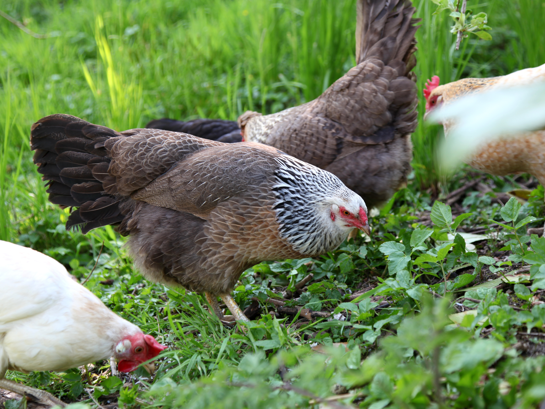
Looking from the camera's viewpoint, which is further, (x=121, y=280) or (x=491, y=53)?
(x=491, y=53)

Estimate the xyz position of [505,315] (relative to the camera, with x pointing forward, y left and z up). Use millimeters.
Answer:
(1597, -821, -392)

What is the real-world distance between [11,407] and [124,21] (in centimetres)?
519

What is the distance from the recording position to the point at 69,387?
2270mm

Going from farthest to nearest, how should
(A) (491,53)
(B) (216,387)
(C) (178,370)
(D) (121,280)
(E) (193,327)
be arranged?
(A) (491,53) → (D) (121,280) → (E) (193,327) → (C) (178,370) → (B) (216,387)

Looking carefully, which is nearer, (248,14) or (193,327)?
(193,327)

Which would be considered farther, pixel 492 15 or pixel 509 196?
pixel 492 15

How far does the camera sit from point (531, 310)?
1759mm

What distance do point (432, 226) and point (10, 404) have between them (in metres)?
2.68

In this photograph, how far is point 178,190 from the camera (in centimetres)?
254

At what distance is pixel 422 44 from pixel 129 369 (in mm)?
3160

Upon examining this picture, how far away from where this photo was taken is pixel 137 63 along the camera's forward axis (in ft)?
17.8

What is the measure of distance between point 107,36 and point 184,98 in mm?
1087

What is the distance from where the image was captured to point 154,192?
8.58ft

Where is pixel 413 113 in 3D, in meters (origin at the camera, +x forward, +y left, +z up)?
(3.31, -1.03, 0.66)

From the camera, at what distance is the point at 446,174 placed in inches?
136

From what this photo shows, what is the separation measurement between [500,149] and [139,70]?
3.96 m

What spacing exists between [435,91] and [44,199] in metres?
3.23

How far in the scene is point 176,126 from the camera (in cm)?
414

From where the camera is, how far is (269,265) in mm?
3106

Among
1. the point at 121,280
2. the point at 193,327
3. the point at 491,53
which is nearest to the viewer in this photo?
the point at 193,327

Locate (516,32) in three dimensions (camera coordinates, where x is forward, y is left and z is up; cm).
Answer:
(402, -217, 153)

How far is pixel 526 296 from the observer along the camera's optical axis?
5.71ft
